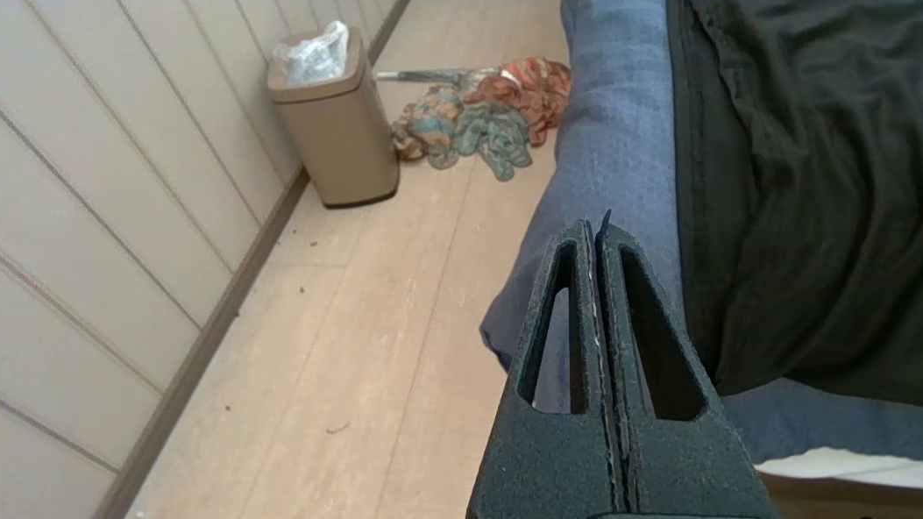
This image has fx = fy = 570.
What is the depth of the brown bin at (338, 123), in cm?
115.8
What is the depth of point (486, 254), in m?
1.190
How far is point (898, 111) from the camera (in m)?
0.370
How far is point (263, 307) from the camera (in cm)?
116.6
